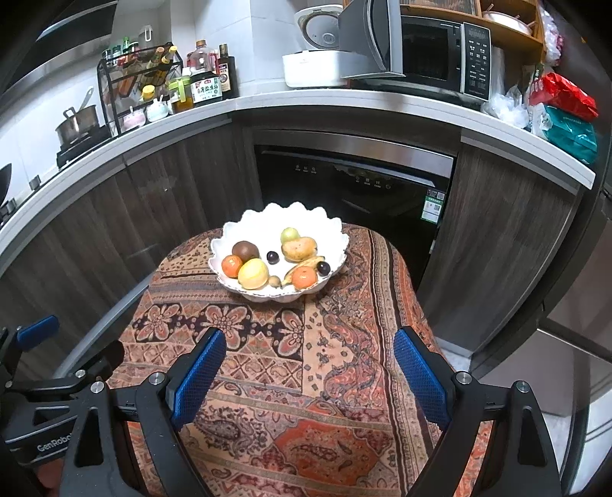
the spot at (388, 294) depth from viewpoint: 0.435 m
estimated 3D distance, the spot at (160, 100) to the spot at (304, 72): 0.531 m
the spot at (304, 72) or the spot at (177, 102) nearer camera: the spot at (177, 102)
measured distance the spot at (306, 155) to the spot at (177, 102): 0.491 m
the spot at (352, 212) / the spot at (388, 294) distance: 0.303 m
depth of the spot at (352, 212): 0.657 m
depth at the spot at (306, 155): 0.616 m
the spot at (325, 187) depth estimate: 0.652 m
